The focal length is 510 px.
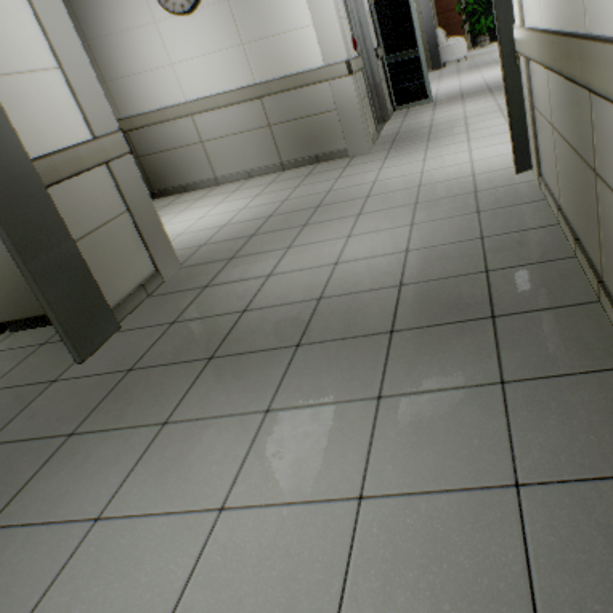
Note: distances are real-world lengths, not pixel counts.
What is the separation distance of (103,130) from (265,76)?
10.7 feet

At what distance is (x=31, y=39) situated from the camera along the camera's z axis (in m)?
3.42

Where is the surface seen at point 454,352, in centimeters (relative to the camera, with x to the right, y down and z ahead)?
(66, 20, 221)

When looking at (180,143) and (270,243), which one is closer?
(270,243)

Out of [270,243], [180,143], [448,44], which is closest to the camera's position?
[270,243]

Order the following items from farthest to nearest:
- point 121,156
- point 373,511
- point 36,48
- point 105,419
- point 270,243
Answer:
point 270,243, point 121,156, point 36,48, point 105,419, point 373,511

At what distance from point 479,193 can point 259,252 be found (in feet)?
6.05

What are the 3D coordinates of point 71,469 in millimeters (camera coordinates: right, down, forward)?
(-962, 679, 2401)

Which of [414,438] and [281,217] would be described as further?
[281,217]

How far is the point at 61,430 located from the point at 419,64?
27.9ft

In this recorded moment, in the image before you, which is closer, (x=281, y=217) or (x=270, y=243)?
(x=270, y=243)

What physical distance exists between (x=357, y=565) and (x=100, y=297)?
8.62 ft

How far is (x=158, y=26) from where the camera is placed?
6.57 m

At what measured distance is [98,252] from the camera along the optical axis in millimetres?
3699

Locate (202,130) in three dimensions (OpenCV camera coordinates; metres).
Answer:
(-1.33, -2.38, 7.10)

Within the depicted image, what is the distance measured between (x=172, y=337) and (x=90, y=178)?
4.31 feet

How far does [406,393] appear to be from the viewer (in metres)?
2.07

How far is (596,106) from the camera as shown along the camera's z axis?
5.65 ft

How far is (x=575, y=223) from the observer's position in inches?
100

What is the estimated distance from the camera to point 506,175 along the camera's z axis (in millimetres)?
4143

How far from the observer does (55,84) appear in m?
3.55

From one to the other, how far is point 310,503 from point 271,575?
25 cm

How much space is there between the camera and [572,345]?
1.97 m
